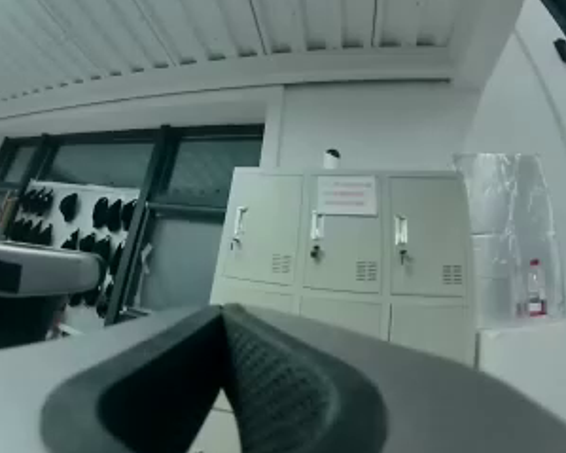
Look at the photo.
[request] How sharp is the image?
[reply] Somewhat soft and grainy
[request] Compare the depth of the lockers at column 336, row 235 and pixel column 125, row 359; which is closer to the camera?
[reply] pixel column 125, row 359
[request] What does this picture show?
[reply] It shows a wide-angle view past a gripper toward pale metal lockers in a white-walled room with dark-framed windows.
[request] please estimate depth for pixel column 404, row 8
[reply] 1.33 m
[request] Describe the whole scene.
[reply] A room with white walls and a ribbed ceiling holds a set of pale metal lockers with a paper notice on one door. To the left are dark-framed windows and a white board with rows of black items, and to the right a bottle with a red cap stands near some clear plastic wrapping. Dark gripper fingers fill the bottom of the view.
